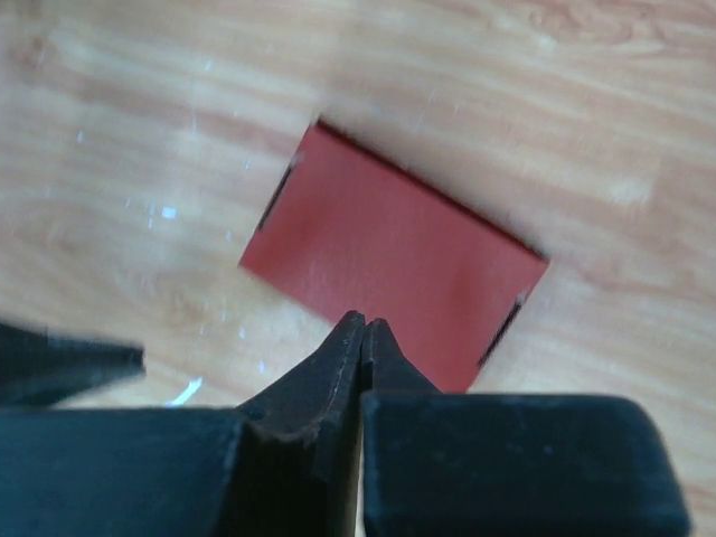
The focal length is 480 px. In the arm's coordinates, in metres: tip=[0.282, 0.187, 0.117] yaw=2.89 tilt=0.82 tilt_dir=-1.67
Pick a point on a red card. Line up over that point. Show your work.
Red card: at (364, 245)
Where the gripper would land: (403, 291)
Gap right in the picture: about -0.018 m
Gap up in the picture: about 0.022 m
Picture right, in the arm's axes = (cos(yaw), sin(yaw)) = (cos(2.89), sin(2.89)) = (-0.969, 0.249)
Picture up, in the arm's axes = (-sin(yaw), cos(yaw)) = (-0.249, -0.969)
Move = gap right * picture right + gap up * picture up = -0.018 * (-0.969, 0.249) + 0.022 * (-0.249, -0.969) = (0.012, -0.026) m
New position = tip + move = (0.282, 0.187) + (0.012, -0.026) = (0.294, 0.161) m
Distance to move = sqrt(0.012^2 + (-0.026)^2) = 0.029 m
Lined up already (within 0.02 m)? 0.029 >= 0.02, so no
